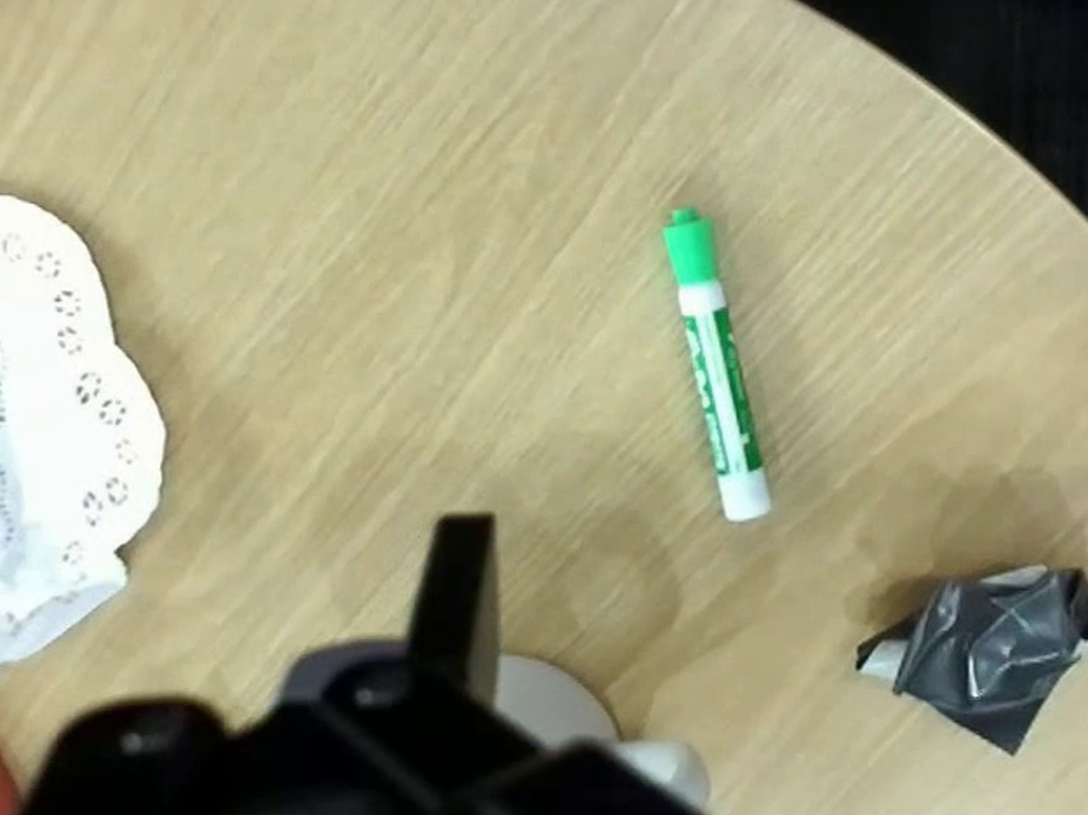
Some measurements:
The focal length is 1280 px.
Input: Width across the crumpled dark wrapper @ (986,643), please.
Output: 61 millimetres
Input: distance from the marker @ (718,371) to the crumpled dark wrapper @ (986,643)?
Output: 147 millimetres
